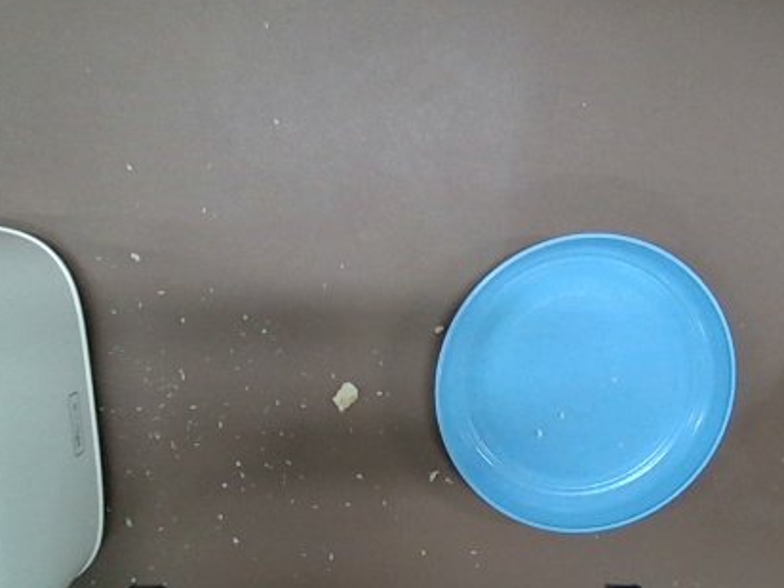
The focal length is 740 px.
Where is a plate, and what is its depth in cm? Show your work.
Position in the image: (587, 366)
Endpoints: (436, 383), (733, 383)
Span in the image = 733 − 436 = 297 px
Real span ≈ 19.6 cm
Distance = focal length × real span ÷ span in the image = 740 × 19.6 ÷ 297 = 48.8 cm
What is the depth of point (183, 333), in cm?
46.7
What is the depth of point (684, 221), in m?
0.486
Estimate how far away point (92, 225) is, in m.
0.451
